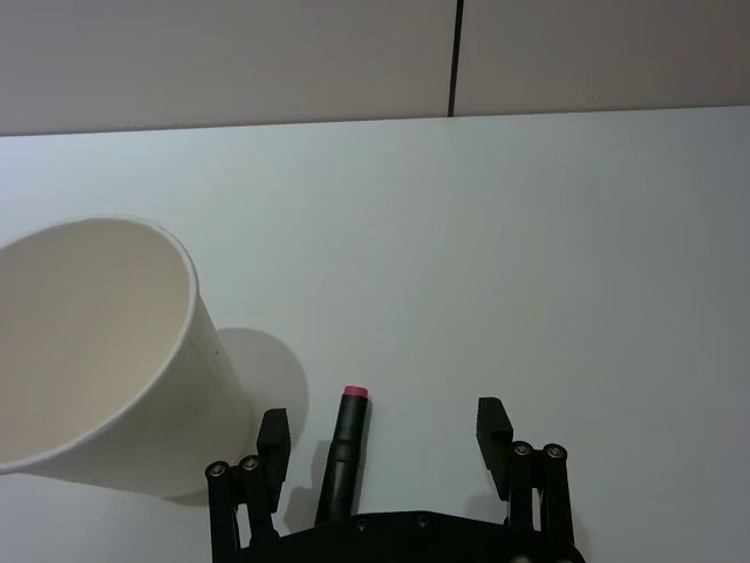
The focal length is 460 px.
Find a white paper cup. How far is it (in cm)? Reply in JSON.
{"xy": [131, 422], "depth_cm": 13.6}
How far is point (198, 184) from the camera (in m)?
0.35
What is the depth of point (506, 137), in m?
0.36
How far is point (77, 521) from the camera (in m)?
0.23
